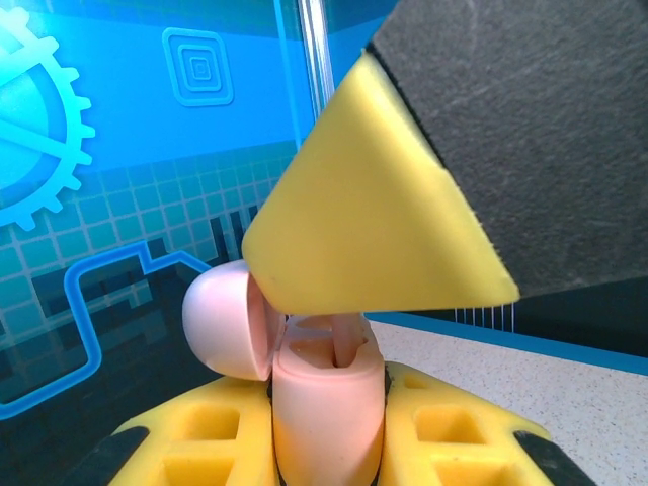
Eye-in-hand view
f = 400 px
Tell me if the spot at pixel column 163, row 286 is nearer to the camera than 120cm. Format: JSON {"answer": true}
Of the spot at pixel column 624, row 38 and the spot at pixel column 197, row 98, which one is farther from the camera? Format: JSON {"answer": "spot at pixel column 197, row 98"}
How far is it from the spot at pixel column 102, row 276 over to the spot at pixel column 624, row 38? I need it in cm. A rough figure will do. Format: JSON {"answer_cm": 60}
How far away does the spot at pixel column 295, row 376 sit from the point where this was shot? I need it in cm. A rough figure will do. Format: JSON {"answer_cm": 7}
How far does the camera sit from the spot at pixel column 168, row 295? I need it in cm. A rough figure will do. Format: JSON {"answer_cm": 61}
Give me the depth of the spot at pixel column 347, row 421. I need it in cm. A rough figure will do. Format: JSON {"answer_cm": 6}
What's the distance between the spot at pixel column 347, row 421 and the spot at pixel column 163, row 286? I need it in cm. A rough figure will do. Format: JSON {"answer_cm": 59}
Check whether the distance from the camera to the spot at pixel column 102, row 276 is below 77cm. Format: JSON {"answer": true}
